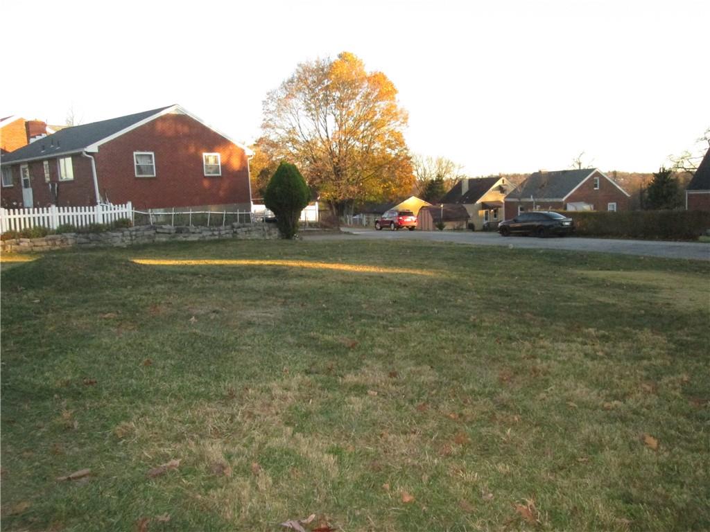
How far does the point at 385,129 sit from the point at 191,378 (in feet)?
143

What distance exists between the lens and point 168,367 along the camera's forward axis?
5312 millimetres

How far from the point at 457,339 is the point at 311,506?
3954 millimetres

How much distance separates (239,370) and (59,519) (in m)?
2.46

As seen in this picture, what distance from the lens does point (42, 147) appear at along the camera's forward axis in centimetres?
2970

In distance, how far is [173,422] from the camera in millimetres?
4117

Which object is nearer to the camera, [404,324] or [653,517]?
[653,517]

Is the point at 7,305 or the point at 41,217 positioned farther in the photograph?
the point at 41,217

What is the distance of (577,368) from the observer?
5734 mm

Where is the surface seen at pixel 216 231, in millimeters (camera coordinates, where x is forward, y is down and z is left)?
(22266, -1343, 5307)

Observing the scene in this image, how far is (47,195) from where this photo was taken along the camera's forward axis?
2866 centimetres

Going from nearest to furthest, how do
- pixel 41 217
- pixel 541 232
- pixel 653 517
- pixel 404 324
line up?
pixel 653 517, pixel 404 324, pixel 41 217, pixel 541 232

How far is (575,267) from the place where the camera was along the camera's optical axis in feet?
52.2

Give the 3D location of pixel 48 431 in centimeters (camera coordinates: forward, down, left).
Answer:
(397, 113, 209)

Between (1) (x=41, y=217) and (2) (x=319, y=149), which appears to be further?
(2) (x=319, y=149)

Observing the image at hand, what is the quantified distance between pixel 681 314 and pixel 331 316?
5289mm

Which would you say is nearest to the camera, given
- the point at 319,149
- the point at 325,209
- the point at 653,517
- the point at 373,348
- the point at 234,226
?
the point at 653,517

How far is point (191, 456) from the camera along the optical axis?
3596mm

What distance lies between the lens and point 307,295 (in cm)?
920

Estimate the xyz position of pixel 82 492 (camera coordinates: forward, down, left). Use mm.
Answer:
(3148, 1228, 1480)

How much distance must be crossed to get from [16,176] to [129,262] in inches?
980

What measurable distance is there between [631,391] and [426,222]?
5556 cm

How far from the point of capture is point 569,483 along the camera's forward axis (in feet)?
11.1
